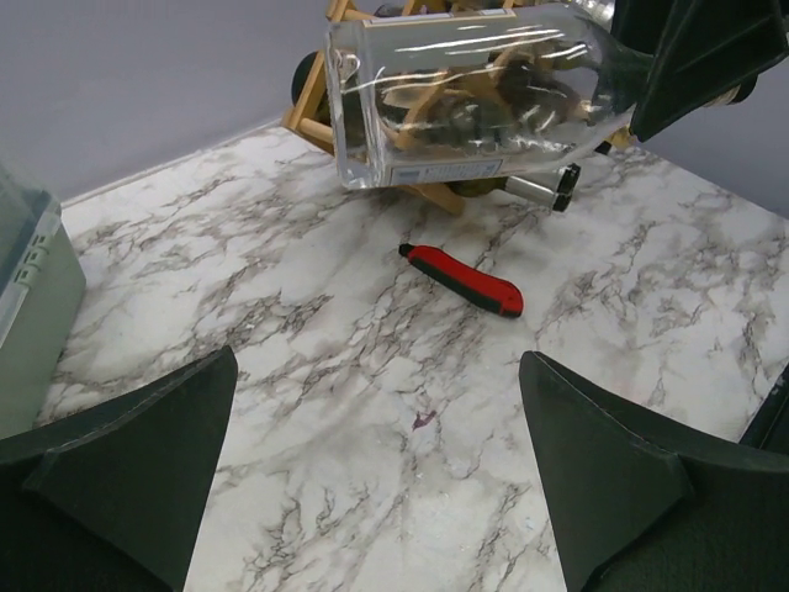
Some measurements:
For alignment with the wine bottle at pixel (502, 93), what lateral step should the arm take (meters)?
0.062 m to the right.
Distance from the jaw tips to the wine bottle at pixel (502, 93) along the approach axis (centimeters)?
Around 16.9 cm.
